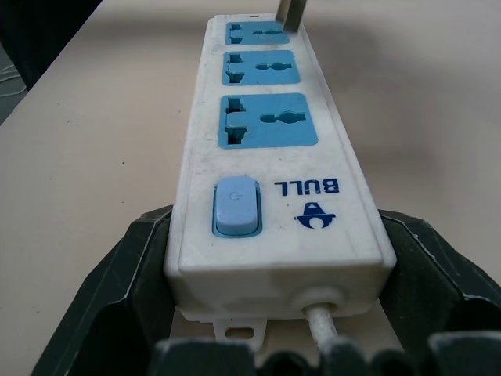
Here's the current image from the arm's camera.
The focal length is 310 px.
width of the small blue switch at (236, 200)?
1.1 centimeters

